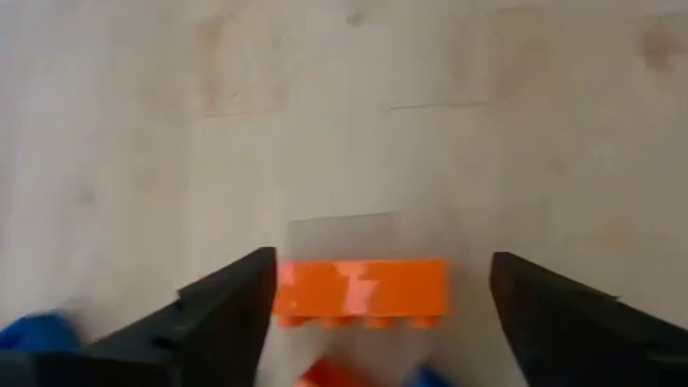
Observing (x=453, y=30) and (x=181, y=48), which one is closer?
(x=453, y=30)

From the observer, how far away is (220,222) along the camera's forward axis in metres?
0.182

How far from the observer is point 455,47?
0.587 ft

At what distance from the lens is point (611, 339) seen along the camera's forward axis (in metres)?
0.065

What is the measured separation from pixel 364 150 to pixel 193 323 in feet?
0.409

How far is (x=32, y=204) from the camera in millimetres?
199

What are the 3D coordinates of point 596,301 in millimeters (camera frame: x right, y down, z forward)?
(47, 20, 72)

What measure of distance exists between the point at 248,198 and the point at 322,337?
0.069 m

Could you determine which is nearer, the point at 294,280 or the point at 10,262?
the point at 294,280

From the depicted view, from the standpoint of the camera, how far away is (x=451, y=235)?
0.543 ft

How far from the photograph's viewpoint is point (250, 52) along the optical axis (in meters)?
0.195

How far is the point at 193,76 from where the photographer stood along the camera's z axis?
0.197m

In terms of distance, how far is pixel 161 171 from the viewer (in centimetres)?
19.2

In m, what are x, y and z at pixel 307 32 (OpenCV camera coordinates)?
(-0.017, -0.077, 0.192)

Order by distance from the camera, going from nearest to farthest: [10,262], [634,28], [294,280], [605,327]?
[605,327] → [294,280] → [634,28] → [10,262]

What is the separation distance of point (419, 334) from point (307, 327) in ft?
0.154

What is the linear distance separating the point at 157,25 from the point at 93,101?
0.166 feet

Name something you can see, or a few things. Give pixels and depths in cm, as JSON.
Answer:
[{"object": "orange brick", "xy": [360, 288], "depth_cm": 13.7}]
